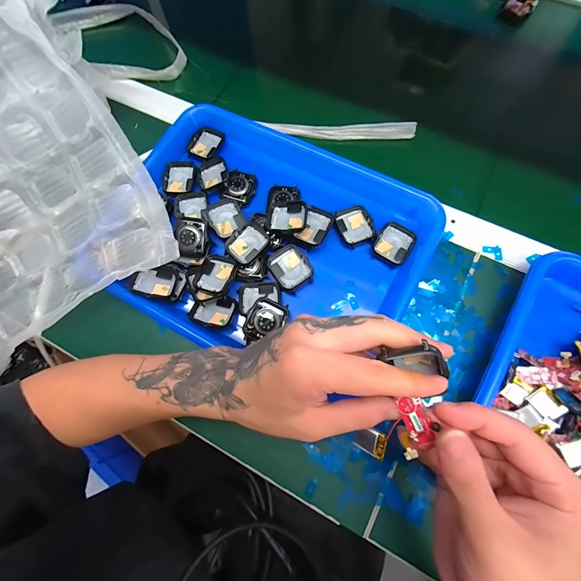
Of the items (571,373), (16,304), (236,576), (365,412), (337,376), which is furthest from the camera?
(16,304)

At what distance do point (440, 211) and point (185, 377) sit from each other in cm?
28.7

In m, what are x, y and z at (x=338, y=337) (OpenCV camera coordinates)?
(0.028, 0.027, 0.169)

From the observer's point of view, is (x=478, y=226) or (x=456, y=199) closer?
(x=478, y=226)

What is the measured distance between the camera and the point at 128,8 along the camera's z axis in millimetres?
427

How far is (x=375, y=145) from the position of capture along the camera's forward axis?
2.178 feet

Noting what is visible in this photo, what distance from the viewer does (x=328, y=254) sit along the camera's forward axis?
31.6 cm

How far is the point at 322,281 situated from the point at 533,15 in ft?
3.20

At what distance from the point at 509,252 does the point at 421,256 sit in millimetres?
108

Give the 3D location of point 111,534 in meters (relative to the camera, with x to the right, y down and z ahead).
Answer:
(-0.171, 0.233, 0.274)

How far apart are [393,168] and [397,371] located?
2.115 feet

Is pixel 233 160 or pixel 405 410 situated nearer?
pixel 405 410

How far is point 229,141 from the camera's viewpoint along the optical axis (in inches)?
14.11

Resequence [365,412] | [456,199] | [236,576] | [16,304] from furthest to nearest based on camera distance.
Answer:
[456,199] → [16,304] → [236,576] → [365,412]

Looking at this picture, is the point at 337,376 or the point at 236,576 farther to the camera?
the point at 236,576

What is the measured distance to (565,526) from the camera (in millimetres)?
142

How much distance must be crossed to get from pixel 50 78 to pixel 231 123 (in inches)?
6.96

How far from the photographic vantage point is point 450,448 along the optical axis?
5.96 inches

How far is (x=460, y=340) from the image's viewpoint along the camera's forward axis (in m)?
0.29

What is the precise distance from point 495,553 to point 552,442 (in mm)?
136

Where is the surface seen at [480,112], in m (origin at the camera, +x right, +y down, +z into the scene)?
(0.589, -0.553, 0.891)

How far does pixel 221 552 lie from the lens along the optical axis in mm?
309

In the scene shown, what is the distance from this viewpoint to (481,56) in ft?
2.65
